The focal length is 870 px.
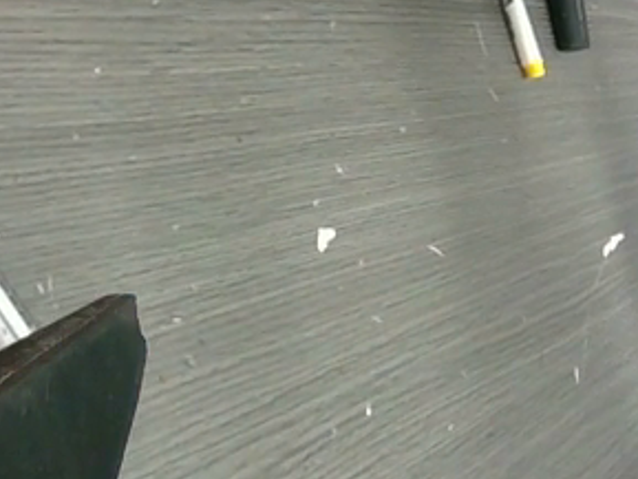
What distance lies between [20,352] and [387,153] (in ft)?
0.763

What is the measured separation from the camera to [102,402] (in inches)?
5.23

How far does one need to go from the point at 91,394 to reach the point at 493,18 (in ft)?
1.088

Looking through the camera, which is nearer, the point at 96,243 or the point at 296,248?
the point at 96,243

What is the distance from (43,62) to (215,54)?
0.198 ft

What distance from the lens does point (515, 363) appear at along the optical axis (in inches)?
14.99

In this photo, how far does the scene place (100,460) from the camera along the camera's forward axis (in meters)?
0.132

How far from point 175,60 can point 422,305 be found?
13.7cm

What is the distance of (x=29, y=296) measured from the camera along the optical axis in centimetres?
22.3

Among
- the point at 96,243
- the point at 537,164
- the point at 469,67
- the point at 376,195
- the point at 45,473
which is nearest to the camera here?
the point at 45,473

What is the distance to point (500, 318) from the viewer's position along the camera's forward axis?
0.377 metres

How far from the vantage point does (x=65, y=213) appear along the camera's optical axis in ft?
0.763

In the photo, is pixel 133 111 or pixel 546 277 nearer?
pixel 133 111

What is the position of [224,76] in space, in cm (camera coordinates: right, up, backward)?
(-3.0, 5.2, -28.0)

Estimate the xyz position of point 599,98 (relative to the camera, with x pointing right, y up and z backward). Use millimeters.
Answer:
(163, 82, -489)

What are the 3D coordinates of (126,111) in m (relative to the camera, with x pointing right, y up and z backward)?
(-0.054, 0.037, -0.251)

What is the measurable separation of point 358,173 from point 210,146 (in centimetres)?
6.9

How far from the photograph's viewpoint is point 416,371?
329mm

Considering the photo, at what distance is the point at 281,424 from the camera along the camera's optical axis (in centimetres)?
27.6

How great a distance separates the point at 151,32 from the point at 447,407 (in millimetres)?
180

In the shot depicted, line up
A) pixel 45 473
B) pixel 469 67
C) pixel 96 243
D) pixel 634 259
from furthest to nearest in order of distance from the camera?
pixel 634 259, pixel 469 67, pixel 96 243, pixel 45 473

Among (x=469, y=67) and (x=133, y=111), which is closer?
(x=133, y=111)

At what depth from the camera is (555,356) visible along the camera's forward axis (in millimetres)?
408
